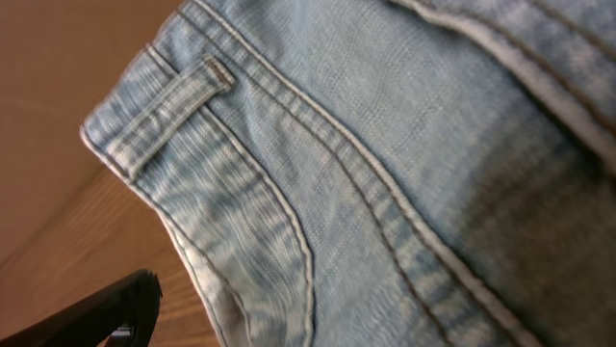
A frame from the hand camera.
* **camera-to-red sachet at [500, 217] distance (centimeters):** Not in the image
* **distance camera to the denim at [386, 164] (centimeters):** 8.7
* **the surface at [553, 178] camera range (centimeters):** 6.6
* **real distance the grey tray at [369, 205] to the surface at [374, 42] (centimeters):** Not found
